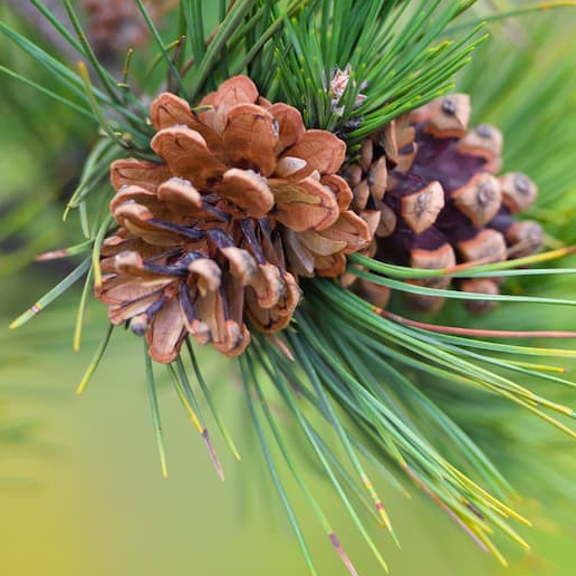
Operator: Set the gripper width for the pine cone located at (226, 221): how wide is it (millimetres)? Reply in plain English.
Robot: Edge to edge, the pine cone located at (226, 221) spans 47 mm.
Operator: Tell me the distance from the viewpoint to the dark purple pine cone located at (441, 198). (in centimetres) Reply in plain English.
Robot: Measured from the camera, the dark purple pine cone located at (441, 198) is 26.2 cm away.
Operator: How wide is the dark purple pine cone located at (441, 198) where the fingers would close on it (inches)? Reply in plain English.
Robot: The span of the dark purple pine cone located at (441, 198) from edge to edge is 1.6 in.
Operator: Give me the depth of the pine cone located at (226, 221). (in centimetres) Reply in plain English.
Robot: The pine cone located at (226, 221) lies at roughly 25.3 cm from the camera.
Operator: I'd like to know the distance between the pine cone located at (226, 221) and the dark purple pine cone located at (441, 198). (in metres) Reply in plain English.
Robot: Measured in 3D, the distance from the pine cone located at (226, 221) to the dark purple pine cone located at (441, 198) is 0.040 m.
